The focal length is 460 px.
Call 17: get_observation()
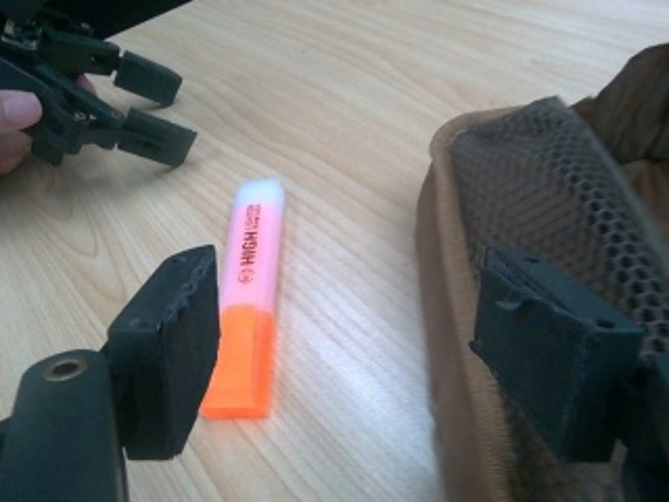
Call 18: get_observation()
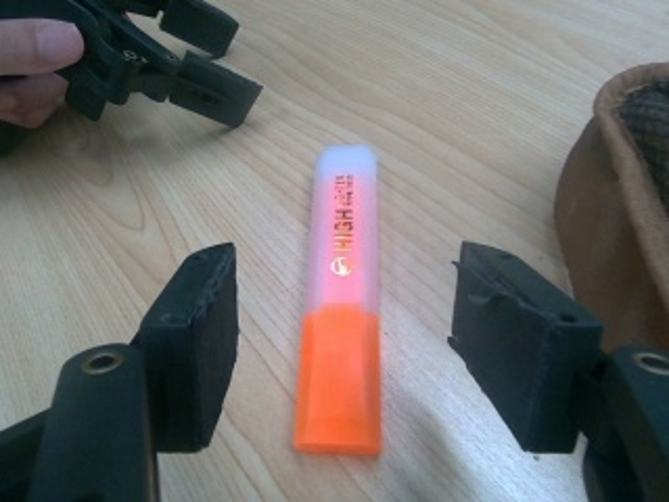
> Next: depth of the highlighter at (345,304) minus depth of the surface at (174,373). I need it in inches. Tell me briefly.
3 in.
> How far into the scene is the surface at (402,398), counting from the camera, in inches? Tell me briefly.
Somewhere near 5 in.
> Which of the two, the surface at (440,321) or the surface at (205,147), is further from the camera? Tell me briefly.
The surface at (205,147) is further away.
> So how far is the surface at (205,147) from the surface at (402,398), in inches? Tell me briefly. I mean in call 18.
Around 6 in.
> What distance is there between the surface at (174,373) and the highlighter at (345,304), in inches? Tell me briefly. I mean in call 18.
My estimate is 3 in.
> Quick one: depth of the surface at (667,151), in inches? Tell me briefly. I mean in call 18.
Its depth is about 5 in.
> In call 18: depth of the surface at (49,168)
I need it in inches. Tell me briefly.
The surface at (49,168) sits about 9 in away.
